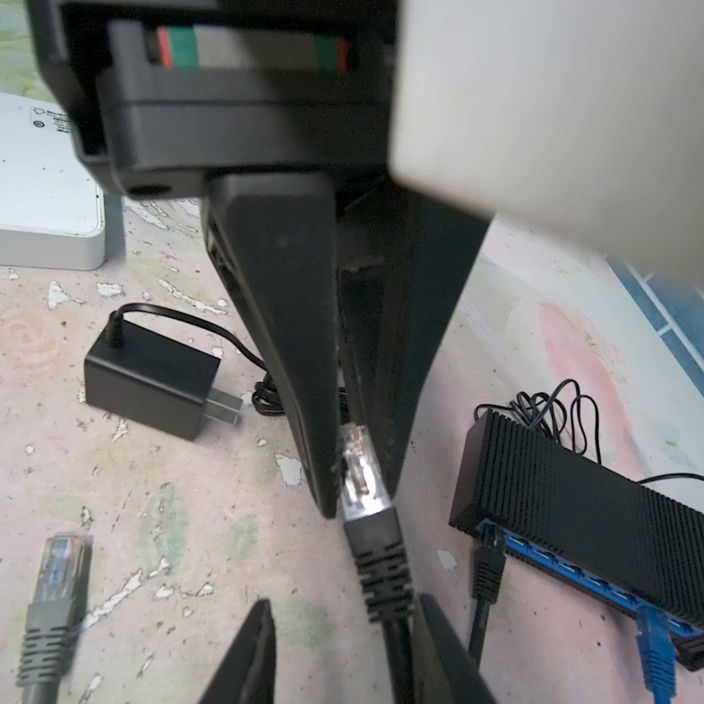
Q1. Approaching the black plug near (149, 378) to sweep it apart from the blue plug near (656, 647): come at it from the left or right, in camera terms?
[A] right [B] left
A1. A

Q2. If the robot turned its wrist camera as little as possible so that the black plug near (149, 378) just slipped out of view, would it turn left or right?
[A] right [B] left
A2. A

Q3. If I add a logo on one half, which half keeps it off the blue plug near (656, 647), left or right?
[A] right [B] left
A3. B

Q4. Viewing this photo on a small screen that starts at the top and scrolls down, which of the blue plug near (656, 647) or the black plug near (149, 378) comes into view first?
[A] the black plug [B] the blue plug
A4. A

